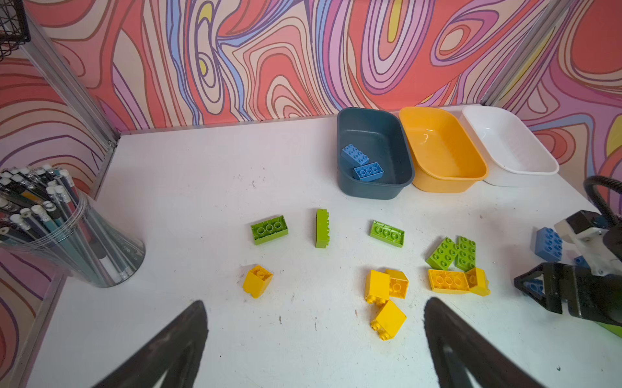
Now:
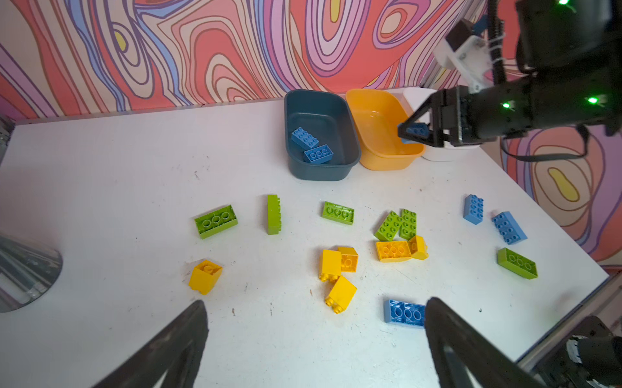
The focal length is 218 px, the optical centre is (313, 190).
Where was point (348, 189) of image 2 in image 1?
[398, 209]
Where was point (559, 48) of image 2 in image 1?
moved
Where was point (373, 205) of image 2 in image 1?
[425, 229]
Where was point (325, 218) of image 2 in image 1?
[373, 237]
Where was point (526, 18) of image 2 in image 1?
moved
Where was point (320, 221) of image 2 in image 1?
[368, 240]
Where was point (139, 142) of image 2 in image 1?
[208, 152]
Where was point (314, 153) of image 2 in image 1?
[363, 170]
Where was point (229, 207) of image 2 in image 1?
[281, 217]
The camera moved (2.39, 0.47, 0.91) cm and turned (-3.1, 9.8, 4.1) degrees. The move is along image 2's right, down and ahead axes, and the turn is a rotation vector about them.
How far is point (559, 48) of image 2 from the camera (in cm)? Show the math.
Same point in image 1: it moved, so can't triangulate
Depth: about 18.7 cm
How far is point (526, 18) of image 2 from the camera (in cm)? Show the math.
Same point in image 1: it moved, so can't triangulate
Depth: about 19.5 cm
